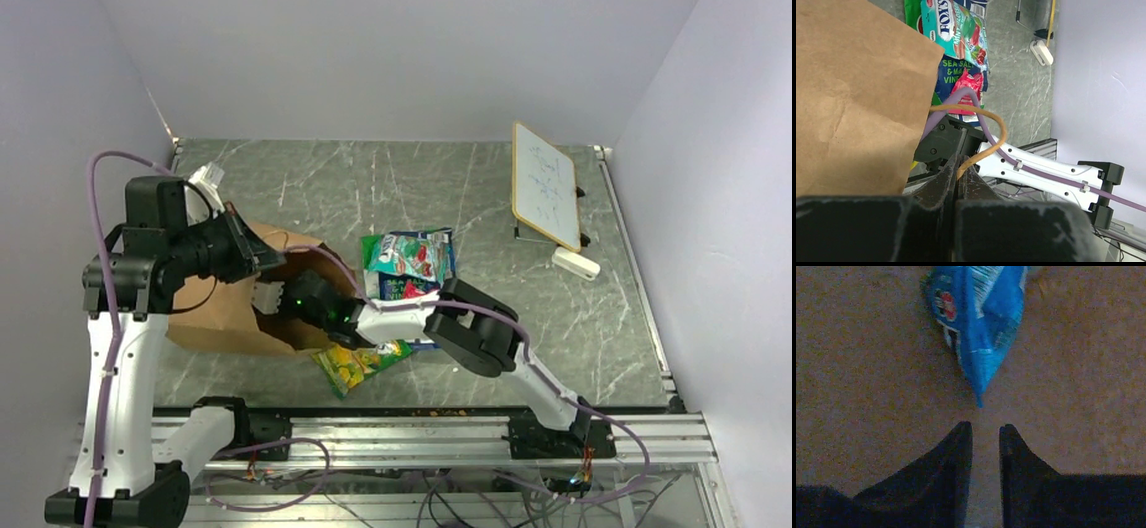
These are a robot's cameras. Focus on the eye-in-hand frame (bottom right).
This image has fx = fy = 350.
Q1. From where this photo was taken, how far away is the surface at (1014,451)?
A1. Roughly 10.5 centimeters.

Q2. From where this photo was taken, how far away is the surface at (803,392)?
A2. Roughly 15.2 centimeters.

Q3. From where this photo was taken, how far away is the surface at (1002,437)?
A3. Roughly 12.3 centimeters.

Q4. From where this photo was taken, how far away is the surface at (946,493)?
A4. Roughly 8.2 centimeters.

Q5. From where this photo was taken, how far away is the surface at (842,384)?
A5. Roughly 16.1 centimeters.

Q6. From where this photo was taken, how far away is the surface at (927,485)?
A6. Roughly 8.2 centimeters.

